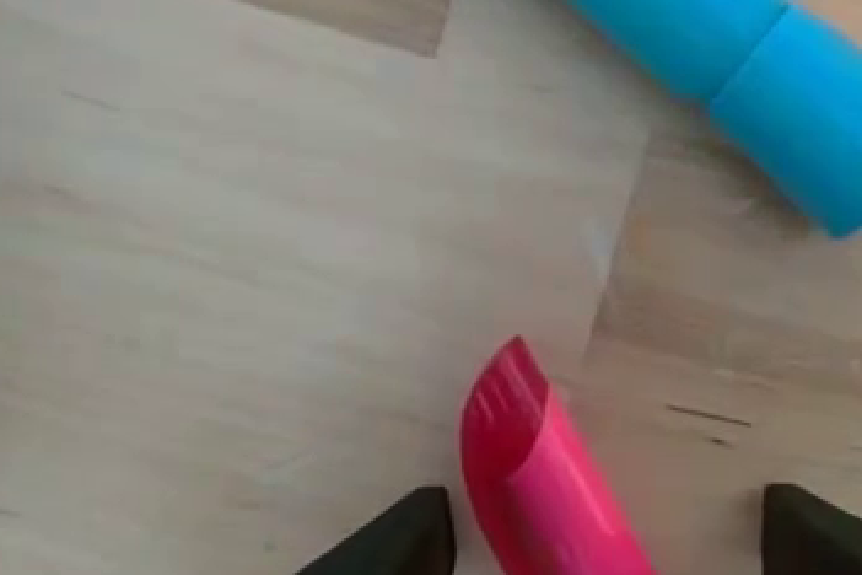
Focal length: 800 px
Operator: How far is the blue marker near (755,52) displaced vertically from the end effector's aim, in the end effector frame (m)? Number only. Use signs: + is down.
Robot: -0.060
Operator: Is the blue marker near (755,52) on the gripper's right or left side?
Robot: right
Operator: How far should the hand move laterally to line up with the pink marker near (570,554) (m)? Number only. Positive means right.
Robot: -0.006
